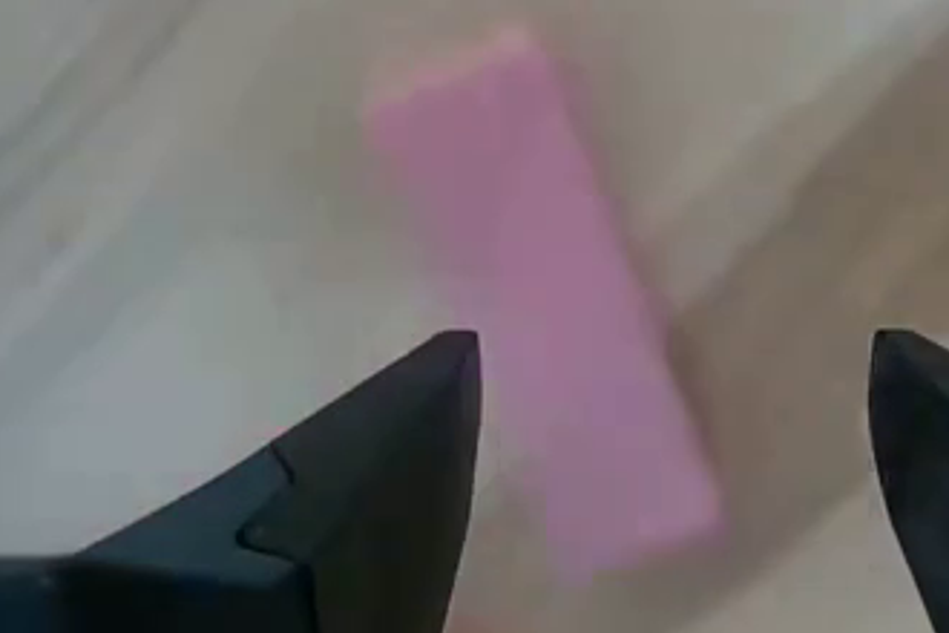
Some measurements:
(1) How distant is the pink block at (473, 133) from the gripper fingertips?
Solution: 4.5 cm.
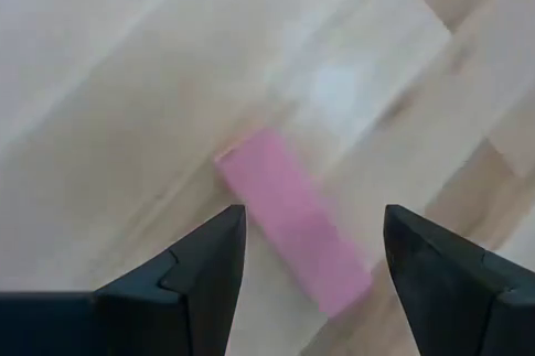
(2) How distant is the pink block at (267, 180) from the gripper fingertips?
Solution: 3.6 cm.
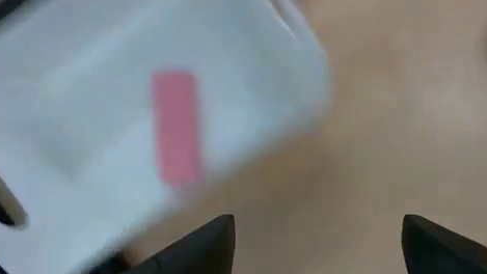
(3) How distant is the pink block at (174, 83) from the gripper fingertips?
Solution: 17.8 cm.
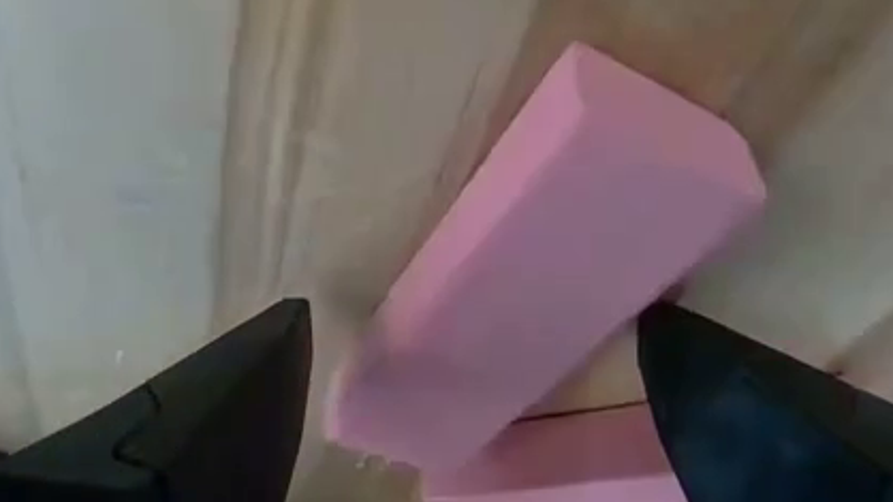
(4) How distant is the pink block at (616, 186) from the gripper fingertips?
Solution: 4.4 cm.
